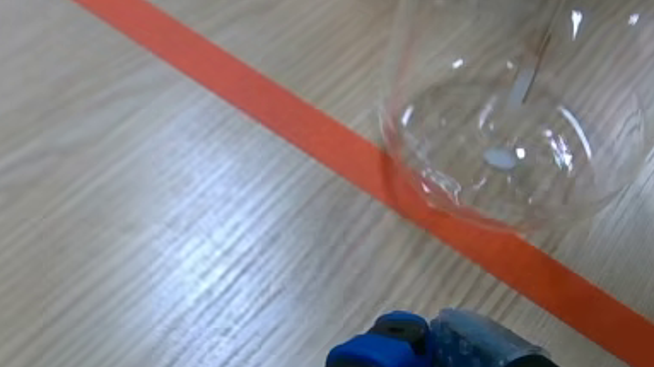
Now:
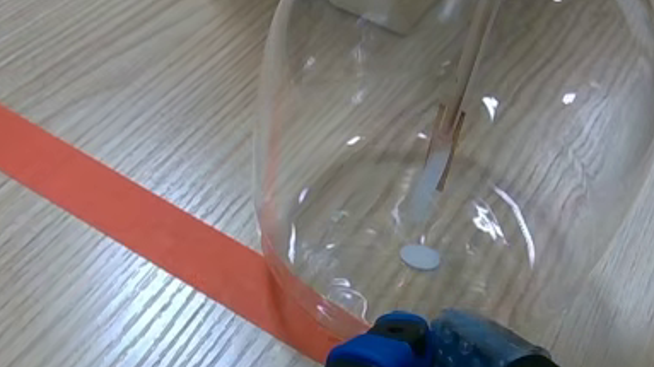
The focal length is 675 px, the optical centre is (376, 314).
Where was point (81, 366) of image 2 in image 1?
[241, 212]
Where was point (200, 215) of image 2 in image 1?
[329, 114]
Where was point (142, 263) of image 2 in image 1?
[286, 144]
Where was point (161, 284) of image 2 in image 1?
[300, 160]
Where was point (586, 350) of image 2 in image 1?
[627, 239]
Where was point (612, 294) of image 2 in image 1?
[651, 200]
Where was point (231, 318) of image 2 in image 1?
[353, 189]
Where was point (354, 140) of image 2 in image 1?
[458, 63]
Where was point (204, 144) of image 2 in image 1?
[332, 60]
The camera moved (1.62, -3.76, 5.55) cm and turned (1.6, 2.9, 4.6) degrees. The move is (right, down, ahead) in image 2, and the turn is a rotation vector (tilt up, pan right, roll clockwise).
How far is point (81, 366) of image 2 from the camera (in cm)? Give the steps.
Match in image 1: (241, 212)
Lens distortion: small
Corrected for the turn = (241, 212) rotated by (-1.6, -2.9, -4.6) degrees = (199, 243)
Shift in y = 243 - 366 = -123 px
Pixels from centre = 243 - 314 = -71 px
Depth = (focal length * move down - pixels from centre * move ahead) / shift = (675 * (-3.76) - (-71) * 5.55) / (-123) = (-2538 - (-394.05)) / (-123) = -2143.95 / (-123) = 17.4 cm
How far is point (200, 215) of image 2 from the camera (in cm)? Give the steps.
Match in image 1: (329, 114)
Lens distortion: small
Corrected for the turn = (329, 114) rotated by (-1.6, -2.9, -4.6) degrees = (280, 139)
Shift in x = 280 - 200 = 80 px
Pixels from centre = 280 - 376 = -96 px
Depth = (focal length * move right - pixels from centre * move ahead) / shift = (675 * 1.62 - (-96) * 5.55) / 80 = (1093.5 - (-532.8)) / 80 = 1626.3 / 80 = 20.3 cm
